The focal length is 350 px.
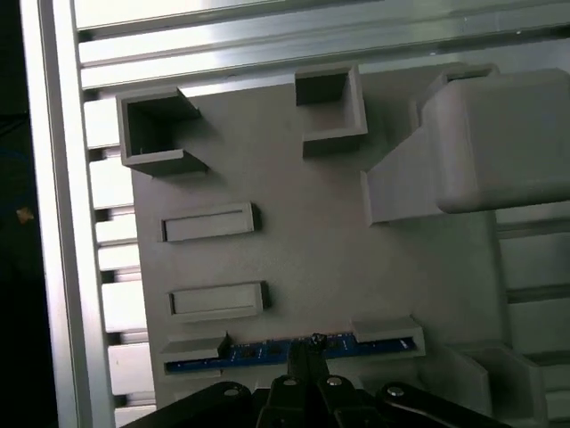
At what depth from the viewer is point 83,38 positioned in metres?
0.23

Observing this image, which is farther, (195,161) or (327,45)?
(327,45)

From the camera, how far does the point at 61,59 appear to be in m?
0.23

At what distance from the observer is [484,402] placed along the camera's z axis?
0.560 ft

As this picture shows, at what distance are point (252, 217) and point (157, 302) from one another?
8.2cm

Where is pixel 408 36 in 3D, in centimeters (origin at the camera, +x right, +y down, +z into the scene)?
(7.9, -11.5, 22.1)

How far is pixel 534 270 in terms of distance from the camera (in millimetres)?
214

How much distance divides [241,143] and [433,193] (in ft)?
0.49

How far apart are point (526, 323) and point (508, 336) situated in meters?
0.02

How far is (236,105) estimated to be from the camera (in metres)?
0.22

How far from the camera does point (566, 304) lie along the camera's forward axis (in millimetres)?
212

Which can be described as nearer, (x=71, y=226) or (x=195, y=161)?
(x=195, y=161)

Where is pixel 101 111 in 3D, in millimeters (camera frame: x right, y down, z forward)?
(-120, -70, 230)

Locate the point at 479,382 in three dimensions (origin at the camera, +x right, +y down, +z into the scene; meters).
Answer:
(0.096, 0.080, 0.172)

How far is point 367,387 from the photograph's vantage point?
0.694 feet

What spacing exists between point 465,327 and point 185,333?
0.17 m

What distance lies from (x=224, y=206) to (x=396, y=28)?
6.12 inches

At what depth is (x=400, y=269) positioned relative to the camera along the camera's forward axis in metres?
0.21

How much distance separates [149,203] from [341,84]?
13.5 centimetres

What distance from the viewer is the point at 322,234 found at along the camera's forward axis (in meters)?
0.21
